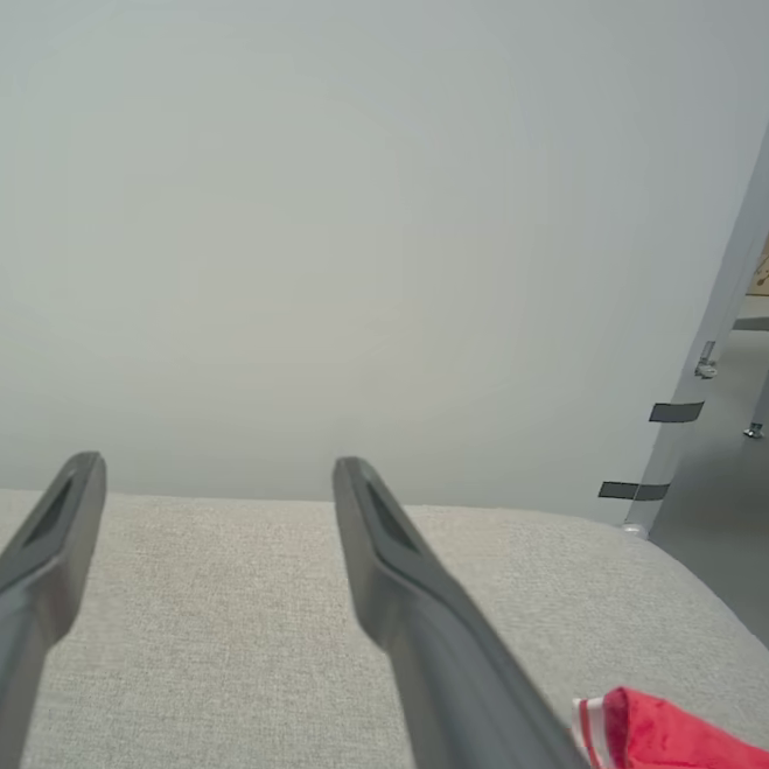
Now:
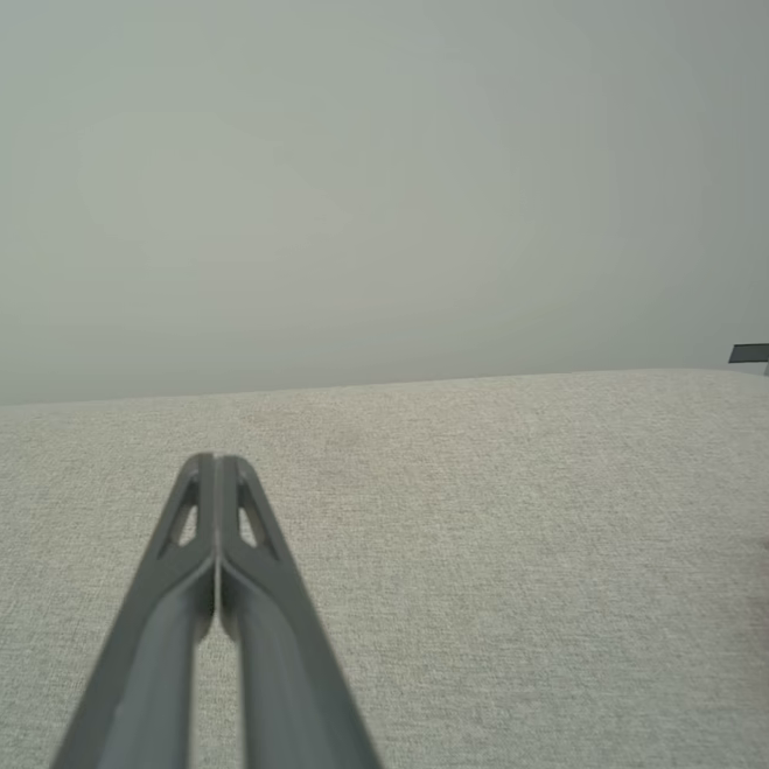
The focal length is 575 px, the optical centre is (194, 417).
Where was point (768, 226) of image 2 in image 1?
[633, 381]
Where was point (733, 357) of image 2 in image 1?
[602, 492]
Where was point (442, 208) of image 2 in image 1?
[344, 332]
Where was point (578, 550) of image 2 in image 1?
[396, 726]
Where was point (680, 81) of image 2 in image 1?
[560, 246]
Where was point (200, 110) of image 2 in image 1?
[123, 215]
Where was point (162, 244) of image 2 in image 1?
[80, 331]
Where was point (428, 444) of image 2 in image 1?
[289, 586]
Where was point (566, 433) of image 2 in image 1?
hidden
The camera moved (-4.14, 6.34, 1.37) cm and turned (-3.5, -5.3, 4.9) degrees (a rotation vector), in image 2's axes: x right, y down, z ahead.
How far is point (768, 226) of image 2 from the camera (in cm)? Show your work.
Same point in image 1: (633, 381)
Lens distortion: too large to triangulate
Estimated depth ≈ 48.0 cm
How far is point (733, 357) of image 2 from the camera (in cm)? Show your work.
Same point in image 1: (602, 492)
Lens distortion: too large to triangulate
Estimated depth ≈ 54.5 cm
